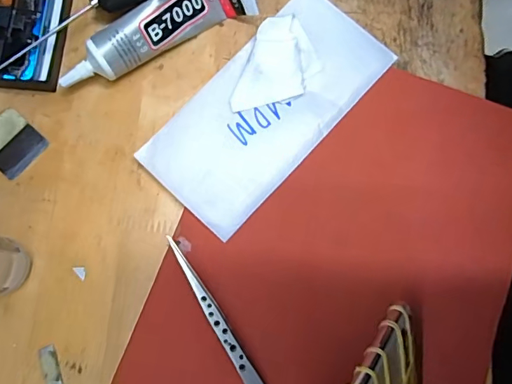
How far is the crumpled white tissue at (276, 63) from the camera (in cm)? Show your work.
Endpoints: (291, 15), (254, 108)
True size ≈ 6.5 cm
Apparent size = √((291 − 254)² + (108 − 15)²) = 100 px
Focal length ≈ 460 px
Depth = focal length × true size / apparent size = 460 × 6.5 / 100 = 29.9 cm
